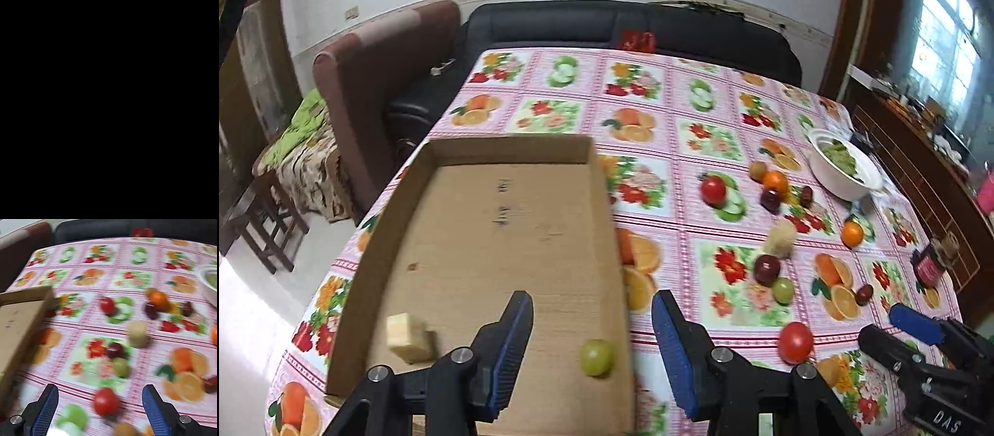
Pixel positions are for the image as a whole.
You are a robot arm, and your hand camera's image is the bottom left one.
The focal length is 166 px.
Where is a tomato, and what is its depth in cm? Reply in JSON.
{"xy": [106, 401], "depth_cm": 17.1}
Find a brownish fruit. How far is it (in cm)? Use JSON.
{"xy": [126, 434], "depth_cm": 15.0}
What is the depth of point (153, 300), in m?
0.285
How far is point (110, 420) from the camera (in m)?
0.181
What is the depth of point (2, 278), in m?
1.191
